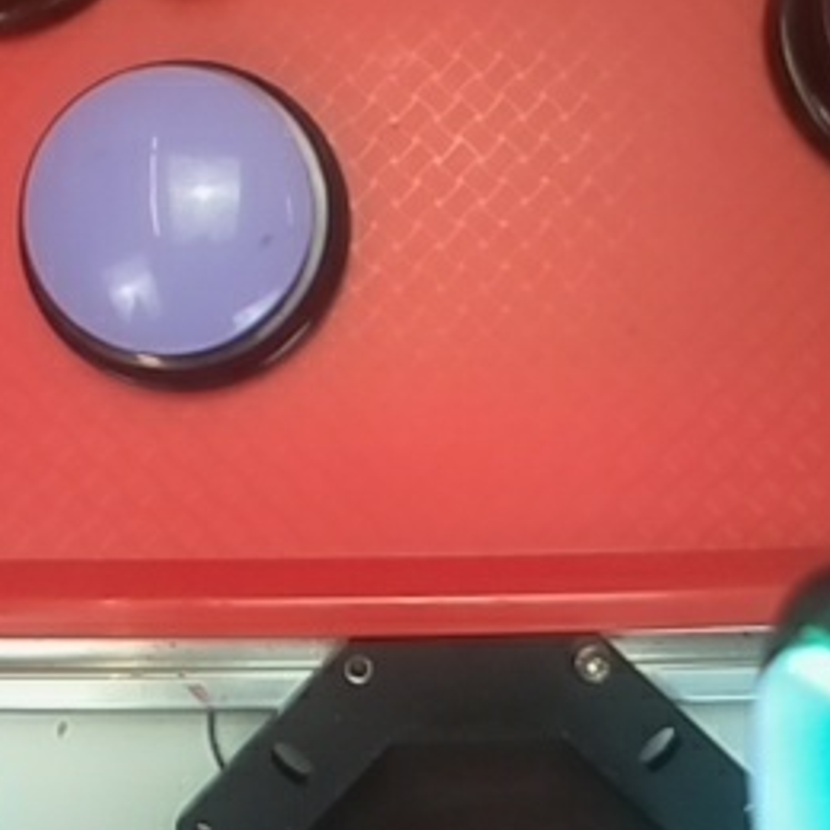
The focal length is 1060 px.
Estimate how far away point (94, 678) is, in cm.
27.7
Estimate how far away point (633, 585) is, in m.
0.271
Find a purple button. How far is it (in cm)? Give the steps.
Position in the image: (177, 209)
Edge pixels: (20, 225), (346, 225)
Apparent size = 346 - 20 = 326 px
Physical size: about 8.0 cm
Distance from the camera = focal length * physical size / apparent size = 1060 * 8.0 / 326 = 26.0 cm
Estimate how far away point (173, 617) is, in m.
0.268
